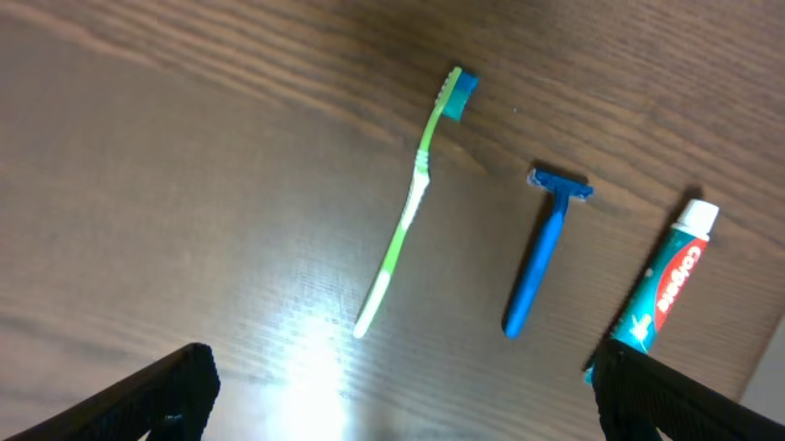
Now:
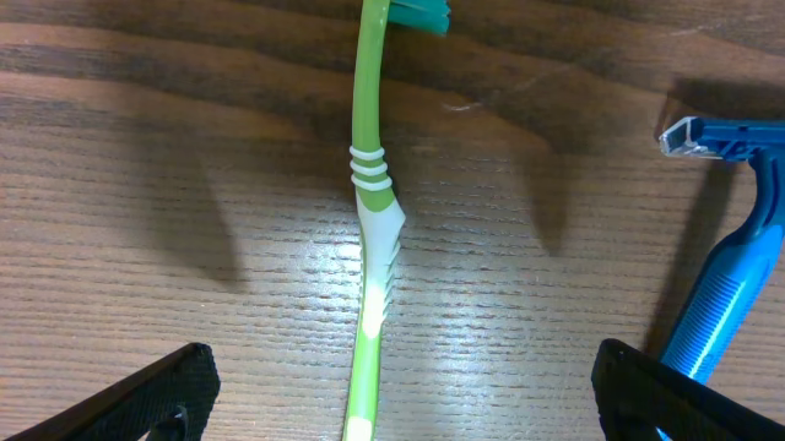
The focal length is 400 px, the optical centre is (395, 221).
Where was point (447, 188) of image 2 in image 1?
[447, 177]
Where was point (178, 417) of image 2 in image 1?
on the gripper
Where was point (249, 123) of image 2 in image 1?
[382, 134]
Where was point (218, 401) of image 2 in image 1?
[317, 257]
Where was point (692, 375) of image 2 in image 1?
[532, 279]
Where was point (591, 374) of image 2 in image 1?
on the gripper
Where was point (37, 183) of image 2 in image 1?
[293, 135]
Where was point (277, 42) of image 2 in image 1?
[402, 111]
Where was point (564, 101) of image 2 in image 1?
[494, 156]
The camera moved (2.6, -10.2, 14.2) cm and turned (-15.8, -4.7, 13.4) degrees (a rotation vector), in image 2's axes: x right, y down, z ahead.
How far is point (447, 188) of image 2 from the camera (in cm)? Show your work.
Same point in image 1: (447, 177)
Lens distortion: small
Corrected for the turn = (447, 177) rotated by (15.8, 4.7, -13.4) degrees = (460, 42)
Shift in y = 42 − 188 = -146 px
Pixels from centre = 42 − 221 = -179 px
Depth = (focal length × move down − pixels from centre × move ahead) ÷ shift = (400 × (-10.2) − (-179) × 14.2) ÷ (-146) = (-4080 − (-2541.8)) ÷ (-146) = -1538.2 ÷ (-146) = 10.5 cm
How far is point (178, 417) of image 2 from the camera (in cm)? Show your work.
Same point in image 1: it moves with the camera, so can't triangulate
Depth ≈ 8.3 cm
